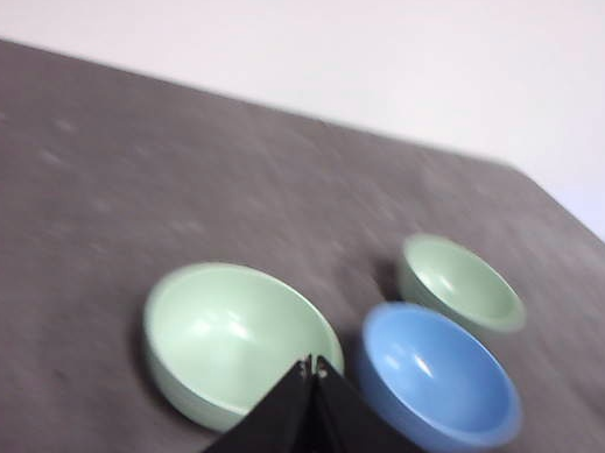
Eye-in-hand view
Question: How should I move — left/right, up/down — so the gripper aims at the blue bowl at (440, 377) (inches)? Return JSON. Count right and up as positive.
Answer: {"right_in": 4.6, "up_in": -7.6}

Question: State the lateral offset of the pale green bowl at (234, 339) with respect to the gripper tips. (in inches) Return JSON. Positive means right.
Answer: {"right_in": -2.4}

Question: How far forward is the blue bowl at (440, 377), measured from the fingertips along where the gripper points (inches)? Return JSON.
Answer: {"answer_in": 12.0}

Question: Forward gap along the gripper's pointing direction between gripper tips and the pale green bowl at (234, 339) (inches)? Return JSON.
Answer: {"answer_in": 10.2}

